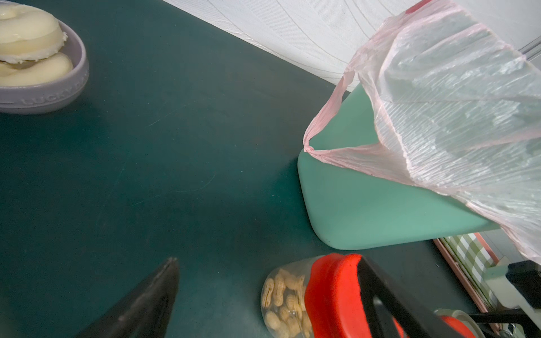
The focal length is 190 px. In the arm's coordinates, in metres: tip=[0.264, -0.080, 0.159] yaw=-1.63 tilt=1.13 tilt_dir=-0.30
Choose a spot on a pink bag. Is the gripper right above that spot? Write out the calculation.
Pink bag: pixel (453, 88)
Going straight down, the gripper lands at: (206, 288)
Gap right in the picture ≈ 0.105 m
Gap up in the picture ≈ 0.100 m
Picture right, in the arm's axes = (cos(yaw), sin(yaw)) = (cos(-1.63), sin(-1.63)) = (-0.059, -0.998)
Picture up, in the arm's axes = (-sin(yaw), cos(yaw)) = (0.998, -0.059)
Move = gap right × picture right + gap up × picture up = 0.105 × (-0.059, -0.998) + 0.100 × (0.998, -0.059) = (0.094, -0.111) m
Goal = tip + move = (0.264, -0.080) + (0.094, -0.111) = (0.358, -0.191) m
Length of the move = √(0.094² + (-0.111)²) = 0.145 m
Lined up (within 0.02 m)? 0.145 ≥ 0.02, so no
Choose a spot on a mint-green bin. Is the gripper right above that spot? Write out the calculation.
Mint-green bin: pixel (365, 210)
Going straight down, the gripper lands at: (206, 288)
Gap right in the picture ≈ 0.147 m
Gap up in the picture ≈ 0.069 m
Picture right, in the arm's axes = (cos(yaw), sin(yaw)) = (cos(-1.63), sin(-1.63)) = (-0.059, -0.998)
Picture up, in the arm's axes = (-sin(yaw), cos(yaw)) = (0.998, -0.059)
Move = gap right × picture right + gap up × picture up = 0.147 × (-0.059, -0.998) + 0.069 × (0.998, -0.059) = (0.060, -0.151) m
Goal = tip + move = (0.264, -0.080) + (0.060, -0.151) = (0.324, -0.231) m
Length of the move = √(0.060² + (-0.151)²) = 0.162 m
Lined up (within 0.02 m)? 0.162 ≥ 0.02, so no
